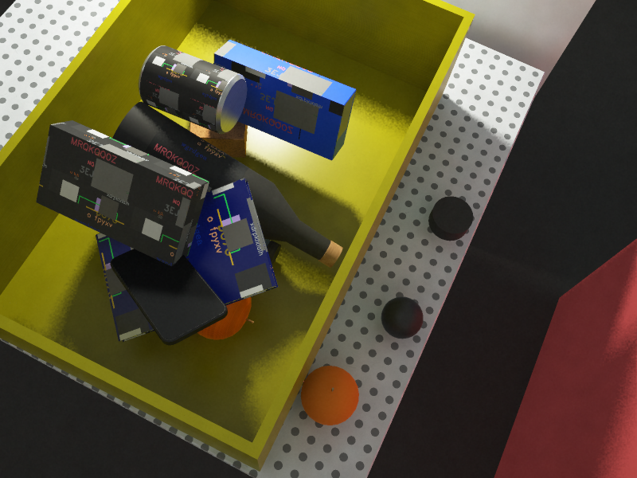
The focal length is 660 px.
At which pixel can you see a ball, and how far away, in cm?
[402,317], 79.8 cm

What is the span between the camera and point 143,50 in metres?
0.895

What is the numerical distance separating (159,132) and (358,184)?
291 mm

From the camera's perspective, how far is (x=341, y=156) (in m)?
0.936

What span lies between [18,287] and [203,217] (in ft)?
0.881

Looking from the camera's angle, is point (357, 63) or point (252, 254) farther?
point (357, 63)

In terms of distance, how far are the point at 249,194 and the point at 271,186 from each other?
1.54 inches

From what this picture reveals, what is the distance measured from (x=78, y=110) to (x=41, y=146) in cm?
7.1

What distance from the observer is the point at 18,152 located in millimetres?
730

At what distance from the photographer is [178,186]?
688mm

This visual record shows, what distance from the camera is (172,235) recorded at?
0.708 meters

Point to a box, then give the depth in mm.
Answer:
(290, 99), 813 mm

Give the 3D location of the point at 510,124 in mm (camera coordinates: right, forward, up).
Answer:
(287, 981, 171)

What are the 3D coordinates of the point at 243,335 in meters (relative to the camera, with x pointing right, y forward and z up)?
(-0.094, 0.825, -0.121)

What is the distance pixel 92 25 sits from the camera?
1000 millimetres

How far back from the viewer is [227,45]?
83.2cm

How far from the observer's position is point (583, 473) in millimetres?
1019

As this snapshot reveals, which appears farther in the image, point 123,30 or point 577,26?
point 577,26

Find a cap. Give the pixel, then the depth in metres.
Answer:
(451, 218), 0.884 metres

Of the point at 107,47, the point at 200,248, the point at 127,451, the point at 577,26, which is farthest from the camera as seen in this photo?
the point at 127,451
